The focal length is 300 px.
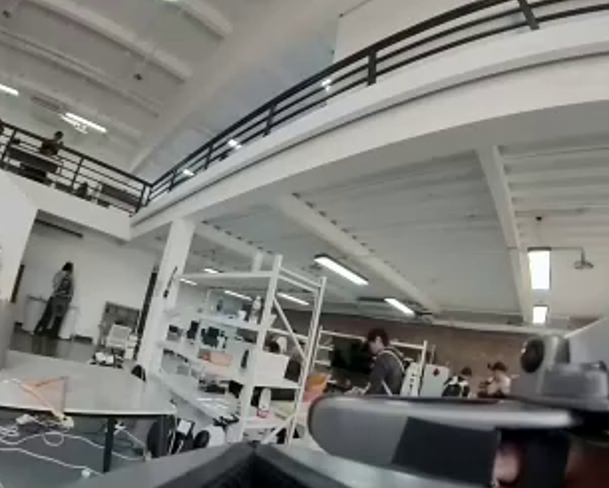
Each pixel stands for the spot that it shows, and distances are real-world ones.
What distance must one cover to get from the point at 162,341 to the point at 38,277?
3825 millimetres

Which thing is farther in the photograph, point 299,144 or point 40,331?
point 40,331

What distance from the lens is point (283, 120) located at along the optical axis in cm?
339.3

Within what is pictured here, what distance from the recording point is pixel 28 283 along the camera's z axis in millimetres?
4414

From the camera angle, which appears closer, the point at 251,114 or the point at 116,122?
the point at 251,114

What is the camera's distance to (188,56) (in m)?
5.723

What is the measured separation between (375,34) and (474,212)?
2.039 m

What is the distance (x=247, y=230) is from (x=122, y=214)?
273.9 cm

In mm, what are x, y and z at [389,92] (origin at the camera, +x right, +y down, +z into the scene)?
(579, -1011, 1978)

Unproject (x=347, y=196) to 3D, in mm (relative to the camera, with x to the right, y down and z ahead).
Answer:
(446, -498, 3194)

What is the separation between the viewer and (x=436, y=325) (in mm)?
6298

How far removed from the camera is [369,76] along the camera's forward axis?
8.076ft

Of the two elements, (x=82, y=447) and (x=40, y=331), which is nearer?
(x=82, y=447)

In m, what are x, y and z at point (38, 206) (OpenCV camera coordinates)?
(-4.521, -0.848, 4.048)

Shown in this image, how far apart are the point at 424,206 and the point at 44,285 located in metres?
6.676

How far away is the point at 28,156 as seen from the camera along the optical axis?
420.2 cm

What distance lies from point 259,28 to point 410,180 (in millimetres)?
3983

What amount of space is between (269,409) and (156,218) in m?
3.408

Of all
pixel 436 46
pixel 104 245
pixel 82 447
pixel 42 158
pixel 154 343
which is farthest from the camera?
pixel 104 245

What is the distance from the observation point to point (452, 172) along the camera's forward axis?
256.9 cm

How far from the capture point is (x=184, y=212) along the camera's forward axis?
3672 millimetres

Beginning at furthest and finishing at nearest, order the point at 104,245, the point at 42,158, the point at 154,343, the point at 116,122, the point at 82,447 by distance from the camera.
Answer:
the point at 116,122
the point at 104,245
the point at 42,158
the point at 154,343
the point at 82,447

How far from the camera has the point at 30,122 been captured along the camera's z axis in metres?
5.911
